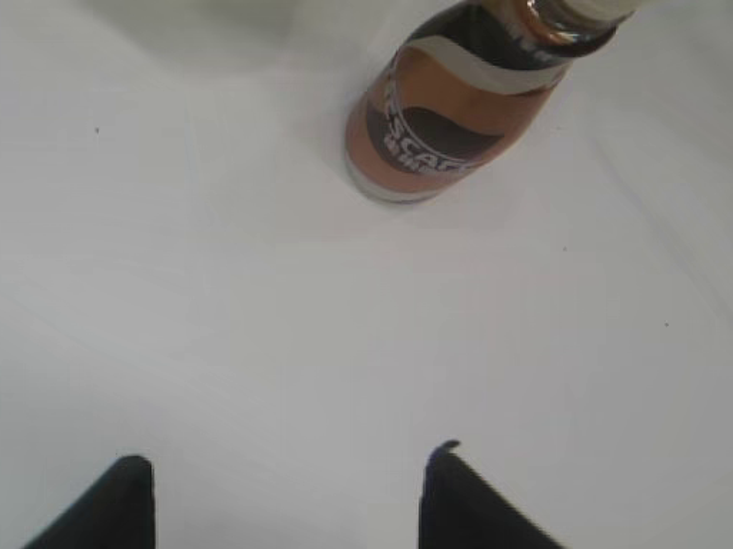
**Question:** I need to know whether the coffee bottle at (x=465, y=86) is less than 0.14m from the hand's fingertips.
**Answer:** No.

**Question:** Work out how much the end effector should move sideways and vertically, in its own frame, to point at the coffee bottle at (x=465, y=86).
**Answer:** 0.061m right and 0.060m up.

